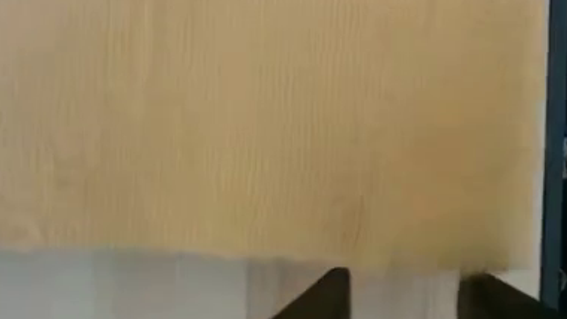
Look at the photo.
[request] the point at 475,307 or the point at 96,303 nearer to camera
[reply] the point at 475,307
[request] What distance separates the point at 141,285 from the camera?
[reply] about 15.2 centimeters
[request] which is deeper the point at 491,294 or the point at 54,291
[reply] the point at 54,291
